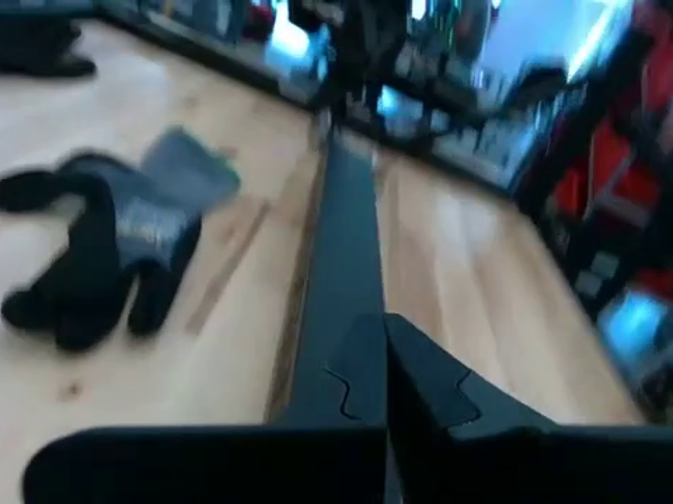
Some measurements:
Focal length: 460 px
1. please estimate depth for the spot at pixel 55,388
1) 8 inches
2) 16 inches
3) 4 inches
1
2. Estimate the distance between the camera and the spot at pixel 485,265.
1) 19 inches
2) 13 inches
1
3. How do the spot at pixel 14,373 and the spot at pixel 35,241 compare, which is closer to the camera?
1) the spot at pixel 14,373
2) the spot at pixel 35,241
1
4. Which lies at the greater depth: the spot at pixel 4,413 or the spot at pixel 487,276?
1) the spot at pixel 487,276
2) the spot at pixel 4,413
1
